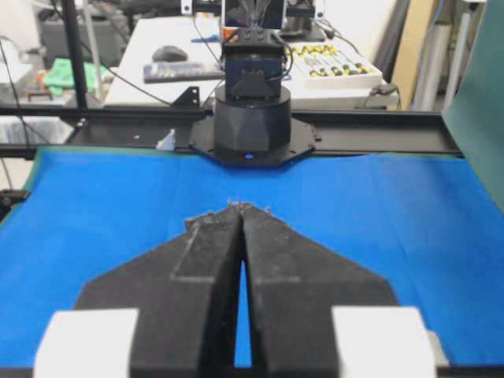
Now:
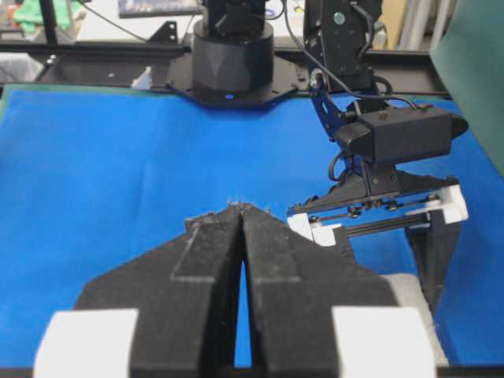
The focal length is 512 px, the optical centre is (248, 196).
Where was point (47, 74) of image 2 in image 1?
[77, 136]
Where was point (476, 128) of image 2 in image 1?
[489, 186]
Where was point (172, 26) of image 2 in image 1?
[194, 91]
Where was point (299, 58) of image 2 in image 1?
[315, 120]
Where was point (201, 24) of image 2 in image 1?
[223, 89]
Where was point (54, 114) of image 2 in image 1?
[83, 173]
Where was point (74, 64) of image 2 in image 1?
[102, 127]
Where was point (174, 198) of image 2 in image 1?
hidden
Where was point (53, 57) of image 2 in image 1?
[83, 120]
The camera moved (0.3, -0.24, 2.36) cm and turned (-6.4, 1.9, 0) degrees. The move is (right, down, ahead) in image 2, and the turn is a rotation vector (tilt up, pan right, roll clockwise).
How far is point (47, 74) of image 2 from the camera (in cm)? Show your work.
In image 1: (77, 136)
Lens distortion: small
With the camera's turn undone = (77, 136) rotated by (6.4, -1.9, 0) degrees = (54, 76)
Shift in x = 54 - 47 = 7 px, too small to triangulate
Depth ~ 81.6 cm
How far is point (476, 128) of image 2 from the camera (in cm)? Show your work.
In image 1: (489, 186)
Lens distortion: small
With the camera's turn undone = (489, 186) rotated by (6.4, -1.9, 0) degrees = (470, 129)
Shift in x = 470 - 476 = -6 px, too small to triangulate
Depth ~ 71.9 cm
